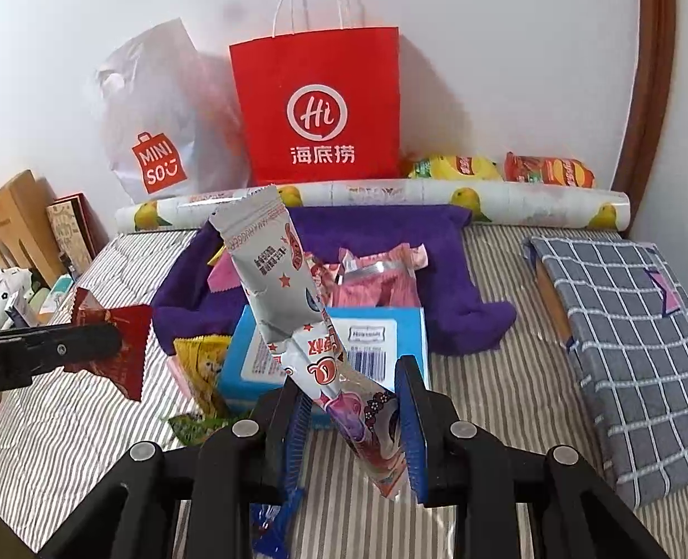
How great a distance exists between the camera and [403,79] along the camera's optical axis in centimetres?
48.3

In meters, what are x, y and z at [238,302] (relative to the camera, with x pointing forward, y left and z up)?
(0.378, 0.120, -0.026)

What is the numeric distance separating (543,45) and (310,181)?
461 mm

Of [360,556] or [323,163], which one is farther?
[323,163]

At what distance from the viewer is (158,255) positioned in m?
0.476

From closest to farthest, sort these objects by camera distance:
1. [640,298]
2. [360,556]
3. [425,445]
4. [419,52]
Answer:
[425,445]
[360,556]
[640,298]
[419,52]

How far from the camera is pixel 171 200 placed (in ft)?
1.610

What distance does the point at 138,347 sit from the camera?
0.168 m

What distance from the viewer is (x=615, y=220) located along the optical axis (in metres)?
0.414

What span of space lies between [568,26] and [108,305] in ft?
2.742

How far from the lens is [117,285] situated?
0.430 m

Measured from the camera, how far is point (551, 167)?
48.6 cm

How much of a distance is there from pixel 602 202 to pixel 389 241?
348 mm

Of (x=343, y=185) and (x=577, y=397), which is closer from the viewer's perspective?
(x=577, y=397)

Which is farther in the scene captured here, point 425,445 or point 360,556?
point 360,556

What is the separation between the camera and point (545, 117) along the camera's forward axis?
1.582 feet

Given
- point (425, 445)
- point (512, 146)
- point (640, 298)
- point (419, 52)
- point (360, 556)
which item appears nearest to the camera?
point (425, 445)

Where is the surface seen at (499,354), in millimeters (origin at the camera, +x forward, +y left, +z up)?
(303, -150, -74)

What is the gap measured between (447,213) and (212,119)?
374mm

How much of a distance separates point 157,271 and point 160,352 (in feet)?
0.522

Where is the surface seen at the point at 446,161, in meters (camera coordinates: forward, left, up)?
(0.511, -0.163, 0.190)

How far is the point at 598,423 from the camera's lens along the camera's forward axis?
21.4cm

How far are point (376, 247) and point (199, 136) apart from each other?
0.310 metres
